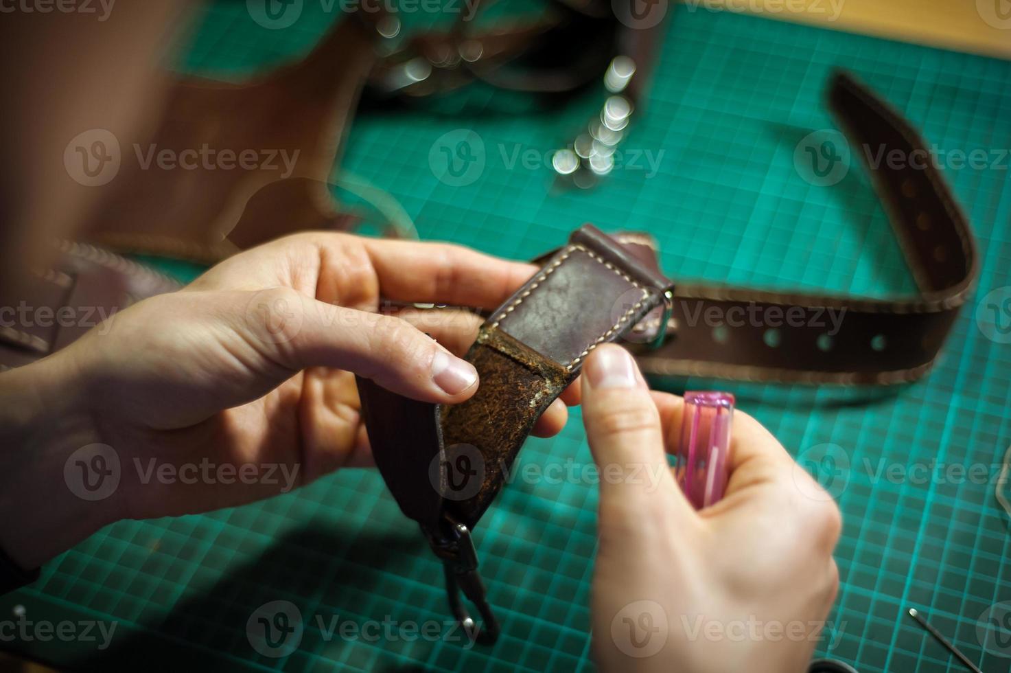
viewer distance to the brown leather strap @ (504, 397) (mm) ... 405
viewer distance to the spot at pixel (455, 161) (mm) ... 605
viewer distance to the spot at pixel (799, 133) (mm) ... 598
viewer distance to the spot at pixel (736, 119) (mm) ... 607
viewer distance to the spot at pixel (537, 544) (mm) ... 472
the brown leather strap @ (504, 397) / the spot at pixel (537, 544) distance (mm) ... 92
